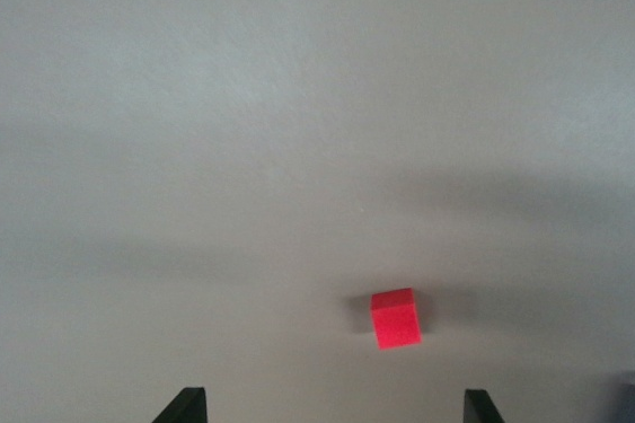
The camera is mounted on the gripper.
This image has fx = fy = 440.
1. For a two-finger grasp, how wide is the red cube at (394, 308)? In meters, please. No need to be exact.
I'd estimate 0.03 m.
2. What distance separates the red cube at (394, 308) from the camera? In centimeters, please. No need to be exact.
Roughly 34 cm from the viewpoint.
